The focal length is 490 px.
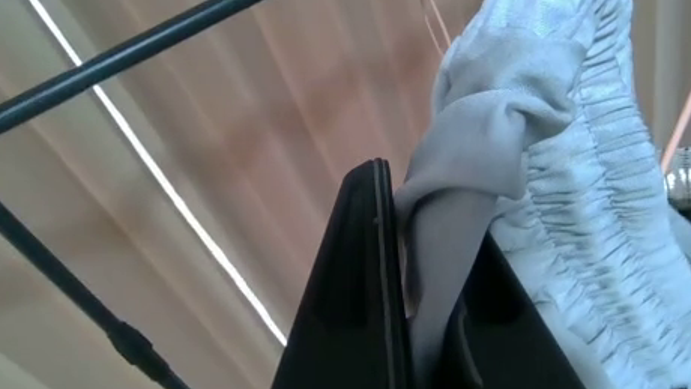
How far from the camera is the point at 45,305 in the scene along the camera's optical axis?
0.876 metres

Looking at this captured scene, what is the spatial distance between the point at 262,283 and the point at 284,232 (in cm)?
11.7

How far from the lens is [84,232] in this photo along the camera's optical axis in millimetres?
846

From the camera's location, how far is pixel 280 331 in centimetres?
106.9

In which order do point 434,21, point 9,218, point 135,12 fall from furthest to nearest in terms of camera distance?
point 434,21, point 135,12, point 9,218

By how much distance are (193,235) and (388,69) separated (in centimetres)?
47.5

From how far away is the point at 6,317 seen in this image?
0.844m

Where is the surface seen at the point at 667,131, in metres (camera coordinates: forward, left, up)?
(1.341, -0.909, 0.179)

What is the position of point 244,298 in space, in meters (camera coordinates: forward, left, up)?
(1.001, 0.207, -0.210)

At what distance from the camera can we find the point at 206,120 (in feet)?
2.693

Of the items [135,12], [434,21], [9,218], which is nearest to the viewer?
[9,218]

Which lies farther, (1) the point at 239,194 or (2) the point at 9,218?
(1) the point at 239,194

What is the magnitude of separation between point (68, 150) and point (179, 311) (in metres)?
0.397

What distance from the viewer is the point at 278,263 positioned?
3.281ft

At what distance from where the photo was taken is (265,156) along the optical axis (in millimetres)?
889

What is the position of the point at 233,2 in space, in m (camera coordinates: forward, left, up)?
(0.270, 0.061, 0.106)

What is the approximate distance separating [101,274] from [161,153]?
26.3 cm

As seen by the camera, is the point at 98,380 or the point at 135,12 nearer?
the point at 135,12

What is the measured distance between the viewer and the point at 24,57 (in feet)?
2.240

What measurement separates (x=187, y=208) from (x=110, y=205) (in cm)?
12.7

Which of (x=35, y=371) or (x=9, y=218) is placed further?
(x=35, y=371)

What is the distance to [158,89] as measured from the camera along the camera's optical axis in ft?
2.524

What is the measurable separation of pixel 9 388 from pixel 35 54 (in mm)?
628
